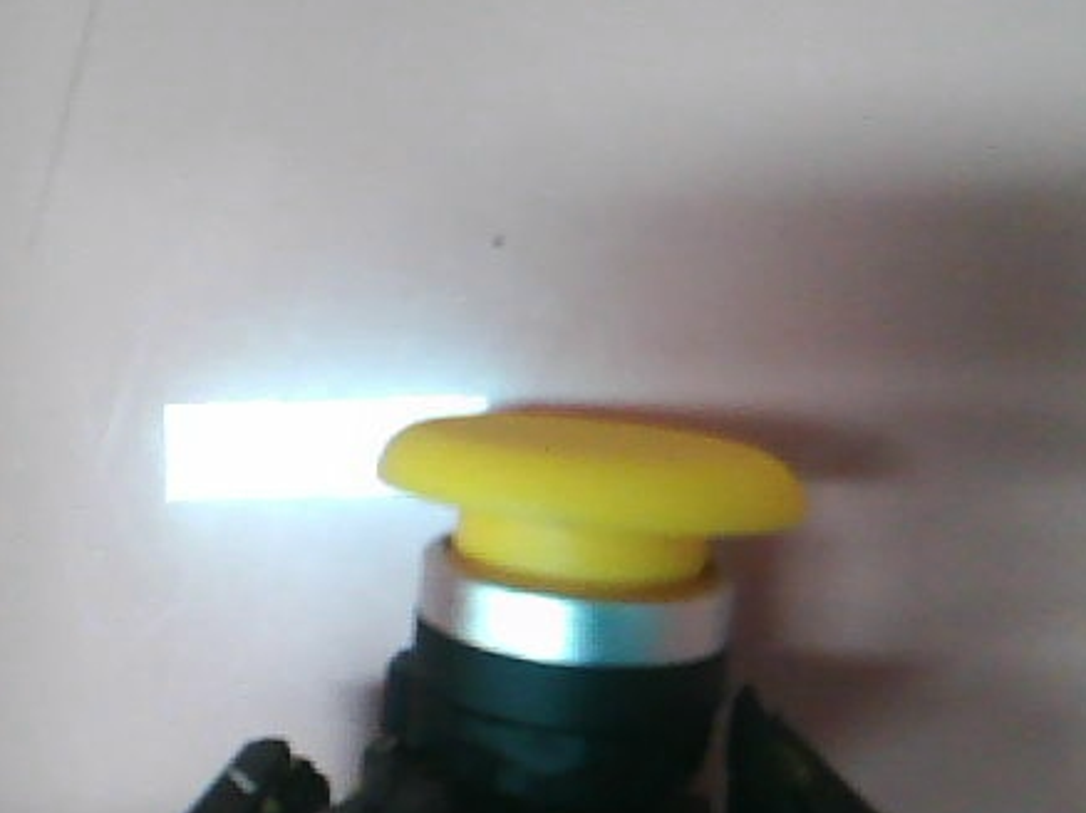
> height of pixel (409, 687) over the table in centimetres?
It's 3.1 centimetres up.
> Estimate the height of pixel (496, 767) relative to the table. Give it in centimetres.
Its height is 3.8 centimetres.
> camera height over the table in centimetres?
The camera is at 13.6 centimetres.
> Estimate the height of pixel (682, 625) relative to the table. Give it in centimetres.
Its height is 3.4 centimetres.
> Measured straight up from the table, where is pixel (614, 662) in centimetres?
Its height is 3.7 centimetres.
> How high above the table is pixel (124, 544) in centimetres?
It's 0.0 centimetres up.
